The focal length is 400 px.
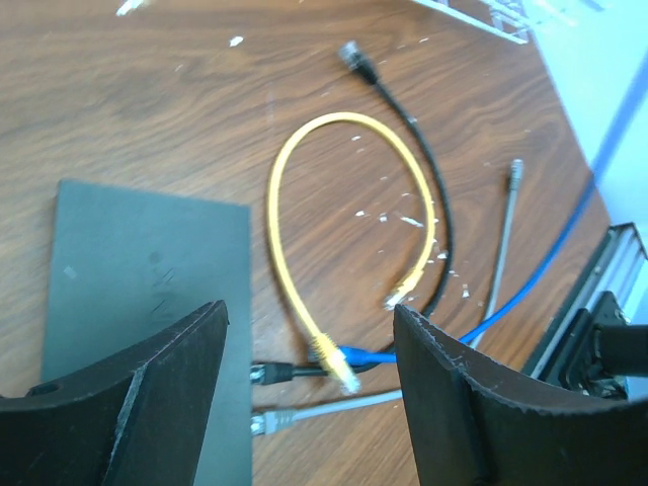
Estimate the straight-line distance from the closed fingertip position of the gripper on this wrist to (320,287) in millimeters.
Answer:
144

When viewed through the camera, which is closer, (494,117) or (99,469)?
(99,469)

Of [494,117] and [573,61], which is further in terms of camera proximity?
[573,61]

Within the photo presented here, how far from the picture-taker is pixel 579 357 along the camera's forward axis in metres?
0.476

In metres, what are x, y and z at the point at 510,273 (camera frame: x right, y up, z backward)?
(0.203, -0.031, -0.442)

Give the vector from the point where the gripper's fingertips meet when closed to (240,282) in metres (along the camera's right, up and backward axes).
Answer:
(-0.044, 0.003, -0.083)

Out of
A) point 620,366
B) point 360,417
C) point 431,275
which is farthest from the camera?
point 620,366

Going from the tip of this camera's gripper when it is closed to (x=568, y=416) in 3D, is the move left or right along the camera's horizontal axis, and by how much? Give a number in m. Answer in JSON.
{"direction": "right", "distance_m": 0.035}

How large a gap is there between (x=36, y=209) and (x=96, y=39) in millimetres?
110

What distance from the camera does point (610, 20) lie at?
22.58 inches

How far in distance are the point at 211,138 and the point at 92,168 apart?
75mm

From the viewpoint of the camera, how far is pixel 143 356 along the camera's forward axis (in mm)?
91

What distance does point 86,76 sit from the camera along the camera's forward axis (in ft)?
0.744

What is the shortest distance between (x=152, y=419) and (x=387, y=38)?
0.406 meters

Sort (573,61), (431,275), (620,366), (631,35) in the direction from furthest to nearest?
1. (573,61)
2. (631,35)
3. (620,366)
4. (431,275)

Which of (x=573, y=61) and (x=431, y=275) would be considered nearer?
(x=431, y=275)

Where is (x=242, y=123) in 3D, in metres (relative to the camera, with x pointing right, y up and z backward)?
(-0.063, 0.088, -0.281)

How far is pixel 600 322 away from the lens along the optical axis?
0.525m

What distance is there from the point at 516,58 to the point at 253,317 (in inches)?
21.17

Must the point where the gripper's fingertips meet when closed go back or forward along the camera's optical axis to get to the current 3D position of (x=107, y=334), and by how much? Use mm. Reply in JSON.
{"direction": "forward", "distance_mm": 39}

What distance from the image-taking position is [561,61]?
633mm

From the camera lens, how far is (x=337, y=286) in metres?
0.301

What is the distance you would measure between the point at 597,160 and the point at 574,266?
0.792ft

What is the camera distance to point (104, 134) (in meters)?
0.226

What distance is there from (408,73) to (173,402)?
0.394 meters

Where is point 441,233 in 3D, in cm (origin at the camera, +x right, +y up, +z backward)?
(10.8, 1.3, -38.4)

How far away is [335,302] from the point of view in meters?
0.298
